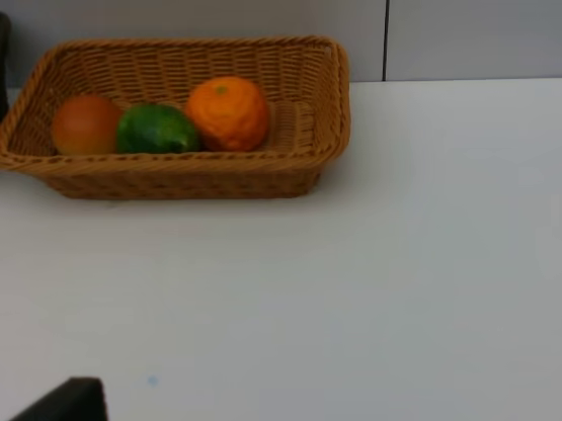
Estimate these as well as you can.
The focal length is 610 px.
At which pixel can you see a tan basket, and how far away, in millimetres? (181, 172), 494 mm
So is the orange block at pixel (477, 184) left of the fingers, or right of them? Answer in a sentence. The camera can't see the orange block from here.
